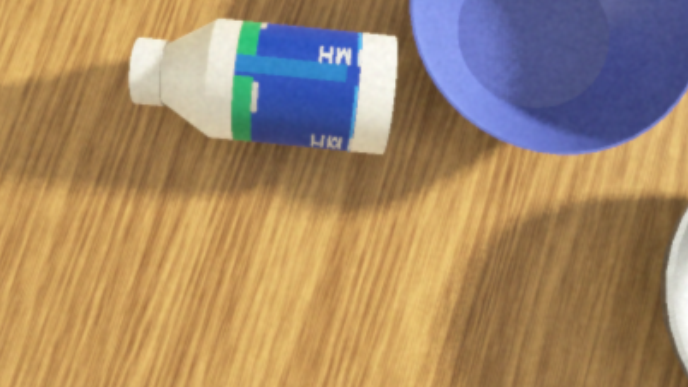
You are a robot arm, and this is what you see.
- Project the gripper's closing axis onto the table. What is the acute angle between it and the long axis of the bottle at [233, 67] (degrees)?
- roughly 5°
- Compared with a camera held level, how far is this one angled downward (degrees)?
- roughly 83°
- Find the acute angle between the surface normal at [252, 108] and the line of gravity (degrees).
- roughly 39°
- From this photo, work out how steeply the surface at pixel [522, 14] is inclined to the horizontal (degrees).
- roughly 0°
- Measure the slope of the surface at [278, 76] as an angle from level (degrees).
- roughly 6°
